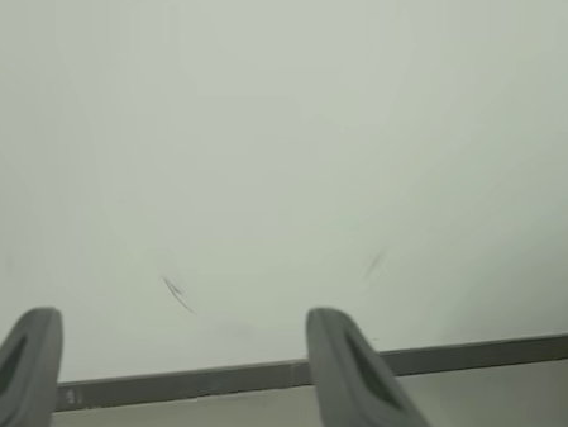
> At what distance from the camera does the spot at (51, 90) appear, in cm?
roughly 68.5 centimeters
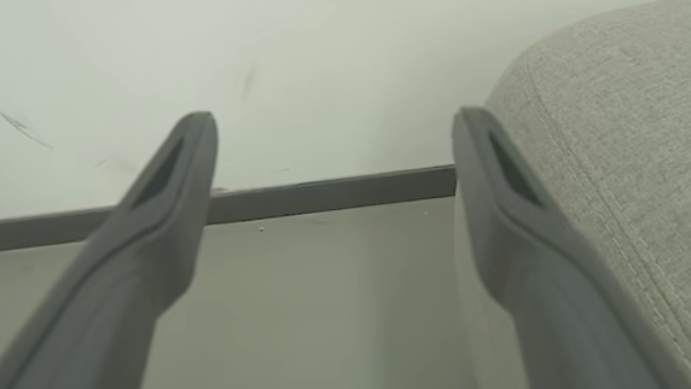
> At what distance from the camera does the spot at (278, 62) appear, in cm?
roughly 63.1 centimeters
